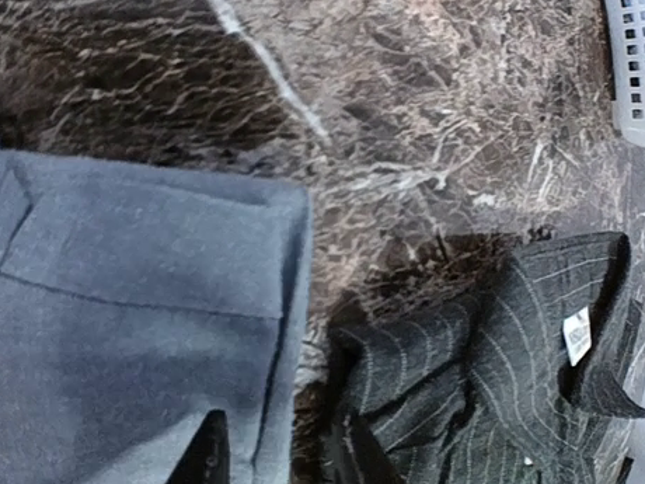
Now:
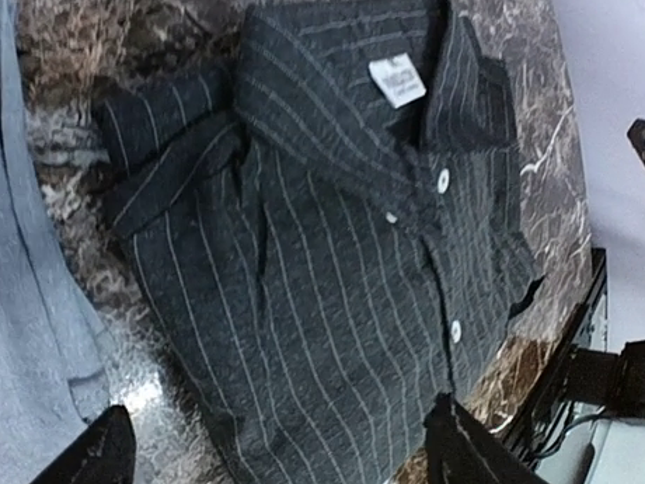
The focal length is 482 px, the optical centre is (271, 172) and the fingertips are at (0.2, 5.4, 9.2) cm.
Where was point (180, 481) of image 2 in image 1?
out of view
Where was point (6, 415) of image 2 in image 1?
out of view
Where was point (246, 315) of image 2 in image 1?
out of view
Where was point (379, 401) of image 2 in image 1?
out of view
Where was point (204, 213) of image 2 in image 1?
[415, 469]
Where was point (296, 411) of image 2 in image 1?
out of view
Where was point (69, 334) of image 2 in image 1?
out of view
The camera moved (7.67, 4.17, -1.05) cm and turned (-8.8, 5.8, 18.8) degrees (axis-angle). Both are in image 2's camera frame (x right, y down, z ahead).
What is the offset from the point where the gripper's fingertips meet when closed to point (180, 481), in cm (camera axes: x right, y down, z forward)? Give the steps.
Match in image 1: out of view, so can't triangulate
Depth by eye: about 17.3 cm
Right of the camera: about -3.9 cm
Down from the camera: about 13.1 cm
From the fingertips = (right, down, depth) - fingertips = (-3.9, 13.1, 17.3) - (0.2, 5.4, 9.2) = (-4.1, 7.7, 8.1) cm
Is that point where the fingertips would close? no
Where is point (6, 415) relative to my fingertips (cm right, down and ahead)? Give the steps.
Match in image 1: out of view, so can't triangulate
Depth by eye: about 11.2 cm
Right of the camera: about -7.6 cm
Down from the camera: about 7.0 cm
From the fingertips = (right, down, depth) - fingertips = (-7.6, 7.0, 11.2) - (0.2, 5.4, 9.2) = (-7.8, 1.6, 2.0) cm
Is that point where the fingertips would close? no
